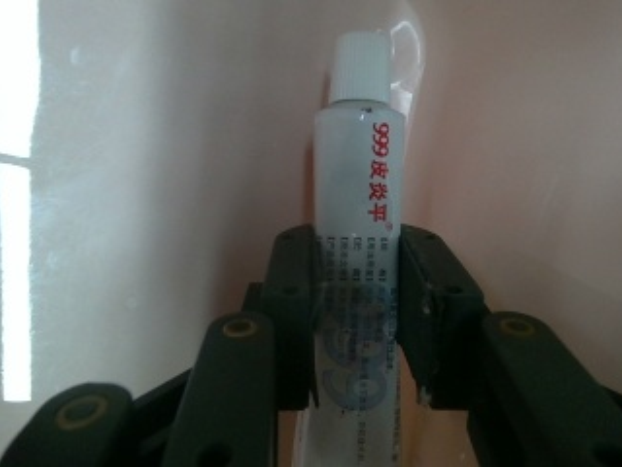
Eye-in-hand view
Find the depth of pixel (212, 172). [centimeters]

11.8 centimeters.

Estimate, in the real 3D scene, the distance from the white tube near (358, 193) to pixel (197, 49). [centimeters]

6.0 centimeters.

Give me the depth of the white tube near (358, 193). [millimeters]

93 millimeters.

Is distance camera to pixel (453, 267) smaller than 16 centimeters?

Yes.

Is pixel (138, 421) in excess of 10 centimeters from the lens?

No.

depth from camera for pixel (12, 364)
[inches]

4.2 inches.

